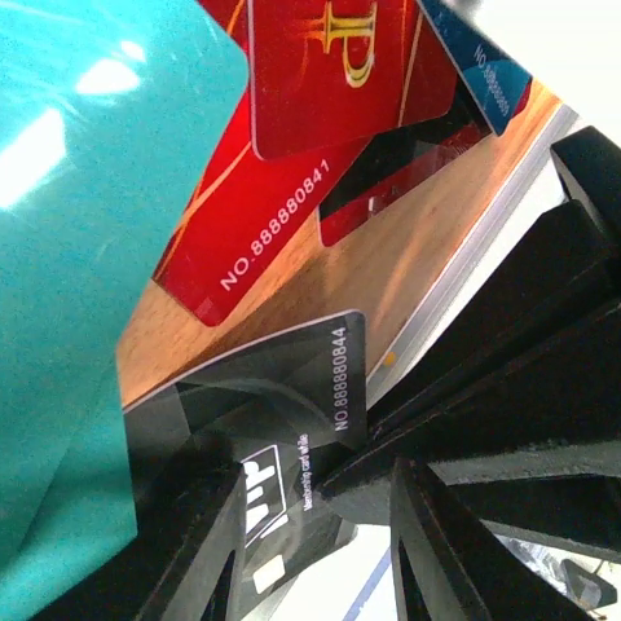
After rotating the image a quarter turn to the right, would the red card located at (346, 70) sit above or below the blue chip card located at (494, 78)? above
If you edit the photo so the blue chip card located at (494, 78) and the black card located at (276, 406) trade places, would the blue chip card located at (494, 78) then be on the left or right of the black card located at (276, 406)? left
Would the black card located at (276, 406) have a smaller row number than the blue chip card located at (494, 78) in an image array where row 0 is the top? no
